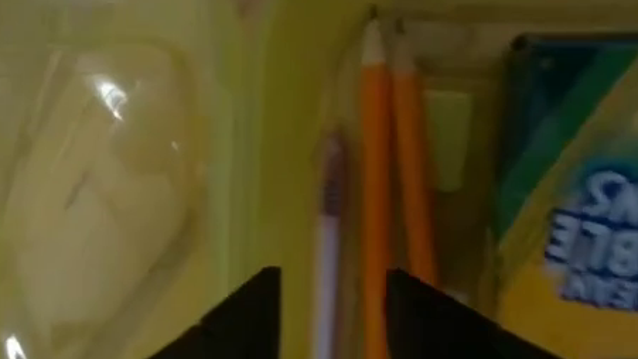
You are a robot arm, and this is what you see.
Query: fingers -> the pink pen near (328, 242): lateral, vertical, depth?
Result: Left by 0.2 centimeters / up by 0.5 centimeters / forward by 2.2 centimeters.
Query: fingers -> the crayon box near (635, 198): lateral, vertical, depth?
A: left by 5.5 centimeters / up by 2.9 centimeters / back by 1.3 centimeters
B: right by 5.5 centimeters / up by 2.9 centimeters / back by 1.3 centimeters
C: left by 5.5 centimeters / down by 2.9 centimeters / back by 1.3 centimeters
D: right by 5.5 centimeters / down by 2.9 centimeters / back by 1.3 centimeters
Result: B: right by 5.5 centimeters / up by 2.9 centimeters / back by 1.3 centimeters
